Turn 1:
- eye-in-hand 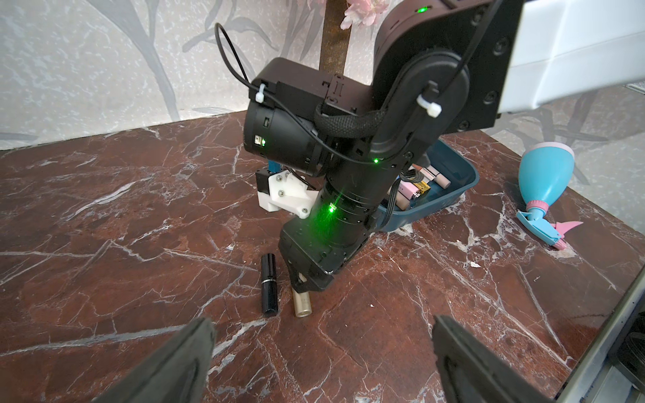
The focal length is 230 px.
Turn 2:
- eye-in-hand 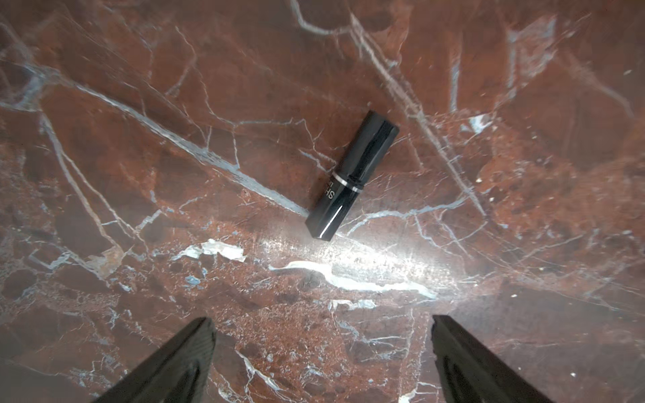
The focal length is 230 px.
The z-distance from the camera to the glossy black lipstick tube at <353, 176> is 126 mm.
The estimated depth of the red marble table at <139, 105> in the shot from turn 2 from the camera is 137 mm.
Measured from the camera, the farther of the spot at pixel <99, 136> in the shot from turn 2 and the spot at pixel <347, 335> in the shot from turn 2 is the spot at pixel <347, 335> in the shot from turn 2.
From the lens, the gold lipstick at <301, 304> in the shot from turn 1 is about 285 mm away.
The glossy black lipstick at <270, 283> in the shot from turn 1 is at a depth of 292 mm.
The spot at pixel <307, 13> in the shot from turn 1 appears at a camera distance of 559 mm.
